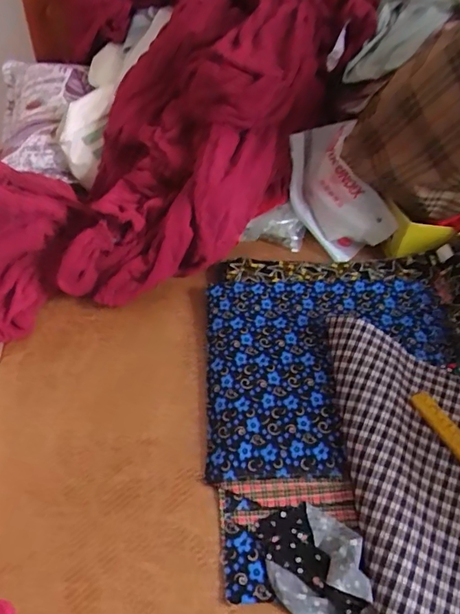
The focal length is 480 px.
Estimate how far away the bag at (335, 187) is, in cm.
81.0
